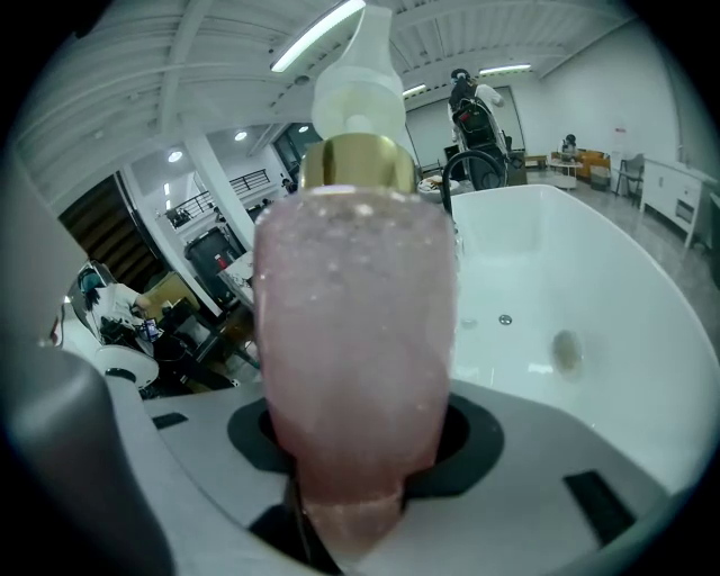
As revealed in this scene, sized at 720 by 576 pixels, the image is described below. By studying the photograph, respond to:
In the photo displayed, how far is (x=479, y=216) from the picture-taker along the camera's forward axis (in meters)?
0.97

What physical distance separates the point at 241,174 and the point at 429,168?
8.01m

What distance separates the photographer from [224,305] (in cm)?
188.2

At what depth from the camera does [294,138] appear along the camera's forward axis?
5910 mm

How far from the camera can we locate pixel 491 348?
0.64 metres

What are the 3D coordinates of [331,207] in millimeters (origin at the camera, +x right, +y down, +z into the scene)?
(-11, -26, 52)

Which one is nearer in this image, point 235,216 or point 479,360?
point 479,360

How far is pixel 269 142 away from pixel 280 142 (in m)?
0.59

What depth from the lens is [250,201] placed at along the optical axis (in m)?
6.58

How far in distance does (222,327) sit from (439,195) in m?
4.04

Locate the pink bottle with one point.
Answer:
(356,339)

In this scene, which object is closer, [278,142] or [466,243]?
[466,243]

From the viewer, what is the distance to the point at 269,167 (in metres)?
6.88

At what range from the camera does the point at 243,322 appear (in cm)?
181.2

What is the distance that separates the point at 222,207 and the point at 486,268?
2.80 m

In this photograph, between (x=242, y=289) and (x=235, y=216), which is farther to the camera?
(x=235, y=216)

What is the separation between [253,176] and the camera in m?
6.51

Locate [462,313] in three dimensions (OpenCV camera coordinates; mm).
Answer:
(543, 134, 857)
